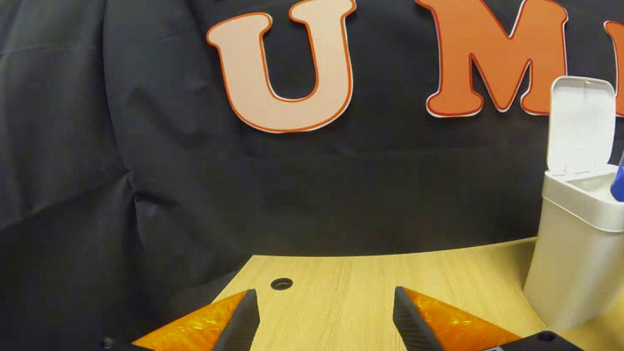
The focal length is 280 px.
The surface at 373,193 and the surface at 168,113 are four hundred seventy-eight millimetres apart.
The Euclidean distance from the surface at 516,147 to the surface at 401,128 measures two hundred fifty millimetres.
In the comparison between the surface at 401,298 and the surface at 532,175, the closer to the camera is the surface at 401,298.
Of the surface at 449,106 and the surface at 168,113, nearest the camera position is the surface at 449,106.
The picture puts the surface at 373,193 at a depth of five hundred fifty millimetres.
